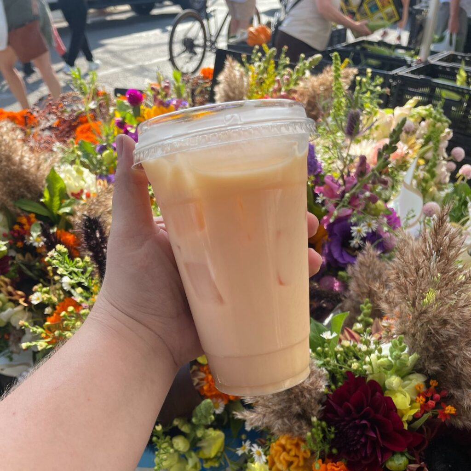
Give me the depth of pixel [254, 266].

Maybe 36.7 cm.

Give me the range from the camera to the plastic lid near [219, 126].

Roughly 35.1 cm from the viewpoint.

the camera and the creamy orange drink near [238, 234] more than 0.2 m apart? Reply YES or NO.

YES

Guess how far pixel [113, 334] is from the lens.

Approximately 41.4 cm.

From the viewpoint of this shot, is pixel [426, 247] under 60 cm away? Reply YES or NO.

YES

